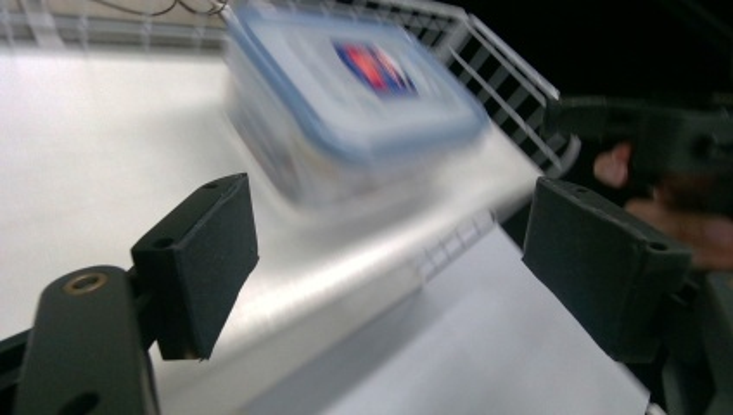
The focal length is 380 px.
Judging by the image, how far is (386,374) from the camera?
0.37 m

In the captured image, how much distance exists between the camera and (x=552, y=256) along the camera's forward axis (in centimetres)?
10.0

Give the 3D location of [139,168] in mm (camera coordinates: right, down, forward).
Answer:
(-222, -38, 364)

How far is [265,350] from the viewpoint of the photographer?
1.060 ft

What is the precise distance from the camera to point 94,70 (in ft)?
1.35

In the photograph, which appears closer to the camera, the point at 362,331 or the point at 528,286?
the point at 362,331

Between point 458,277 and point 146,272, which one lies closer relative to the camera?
point 146,272

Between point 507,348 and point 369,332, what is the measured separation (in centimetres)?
19.9

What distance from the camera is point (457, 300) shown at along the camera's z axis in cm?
47.8

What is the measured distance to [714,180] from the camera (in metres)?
0.23

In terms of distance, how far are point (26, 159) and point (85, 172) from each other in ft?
0.14

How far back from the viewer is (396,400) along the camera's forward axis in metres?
0.35

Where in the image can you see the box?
(363,95)

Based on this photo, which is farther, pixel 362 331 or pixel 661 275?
pixel 362 331

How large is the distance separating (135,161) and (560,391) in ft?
1.82

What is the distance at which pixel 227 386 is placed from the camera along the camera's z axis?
292mm

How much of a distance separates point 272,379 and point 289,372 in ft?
0.05

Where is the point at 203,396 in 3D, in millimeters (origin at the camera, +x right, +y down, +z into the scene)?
(-123, 142, 280)
